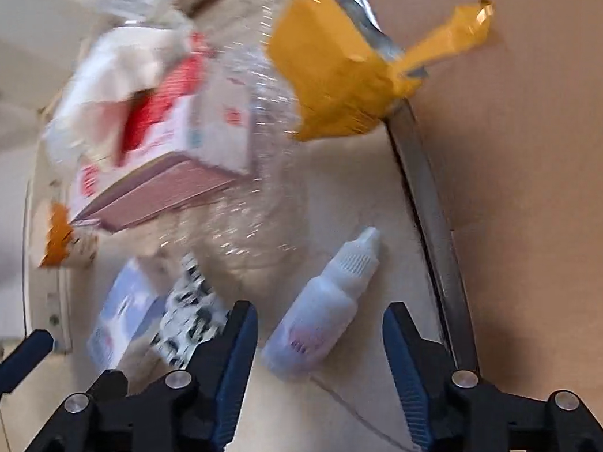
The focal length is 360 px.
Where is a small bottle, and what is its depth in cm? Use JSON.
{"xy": [322, 309], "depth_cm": 13.2}
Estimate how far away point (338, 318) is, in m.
0.13
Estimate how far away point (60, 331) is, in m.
0.27
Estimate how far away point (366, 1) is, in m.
0.18
